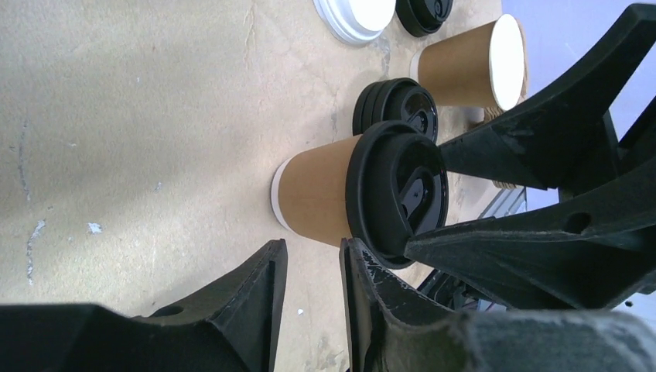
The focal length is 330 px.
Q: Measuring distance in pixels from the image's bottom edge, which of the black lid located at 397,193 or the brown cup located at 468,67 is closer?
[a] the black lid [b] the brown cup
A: a
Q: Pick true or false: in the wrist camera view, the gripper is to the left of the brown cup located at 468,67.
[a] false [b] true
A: b
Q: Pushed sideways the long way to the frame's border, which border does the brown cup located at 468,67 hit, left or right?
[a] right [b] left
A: b
